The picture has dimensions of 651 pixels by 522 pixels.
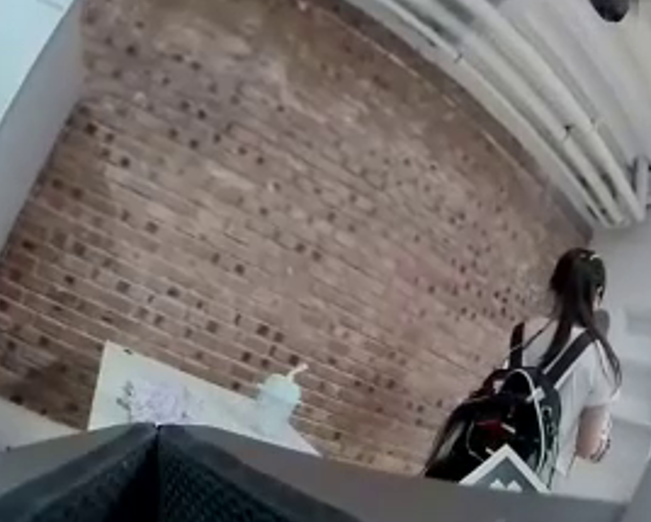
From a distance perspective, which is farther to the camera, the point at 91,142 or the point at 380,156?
the point at 380,156

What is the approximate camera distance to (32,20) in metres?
0.481

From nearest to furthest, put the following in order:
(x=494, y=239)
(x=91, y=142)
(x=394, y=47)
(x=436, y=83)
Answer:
1. (x=91, y=142)
2. (x=394, y=47)
3. (x=436, y=83)
4. (x=494, y=239)

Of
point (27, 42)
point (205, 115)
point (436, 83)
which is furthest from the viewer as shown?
point (436, 83)

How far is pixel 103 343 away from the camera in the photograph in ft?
3.659

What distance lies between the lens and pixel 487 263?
7.276 ft

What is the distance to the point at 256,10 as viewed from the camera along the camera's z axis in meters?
1.442

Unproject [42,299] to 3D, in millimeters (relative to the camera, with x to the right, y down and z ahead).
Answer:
(-937, 150, 989)

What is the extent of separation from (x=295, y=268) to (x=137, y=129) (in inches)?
32.68

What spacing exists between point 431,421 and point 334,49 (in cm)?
190.4

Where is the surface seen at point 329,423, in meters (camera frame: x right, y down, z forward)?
(0.051, 0.723, 1.664)

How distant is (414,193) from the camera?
6.215 ft

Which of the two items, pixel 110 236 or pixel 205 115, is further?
pixel 205 115

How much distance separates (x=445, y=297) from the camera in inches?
79.77

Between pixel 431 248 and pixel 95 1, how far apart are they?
188.6 centimetres

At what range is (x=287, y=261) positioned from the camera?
4.971ft

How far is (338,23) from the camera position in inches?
66.28

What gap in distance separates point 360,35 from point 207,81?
87.6 centimetres

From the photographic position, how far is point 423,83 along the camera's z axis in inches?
77.73

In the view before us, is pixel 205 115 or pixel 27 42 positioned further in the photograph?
pixel 205 115

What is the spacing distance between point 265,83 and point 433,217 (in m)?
1.046

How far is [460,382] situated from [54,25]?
2344mm

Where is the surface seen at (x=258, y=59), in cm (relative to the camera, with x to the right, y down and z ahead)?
(-22.4, -84.9, 144.2)
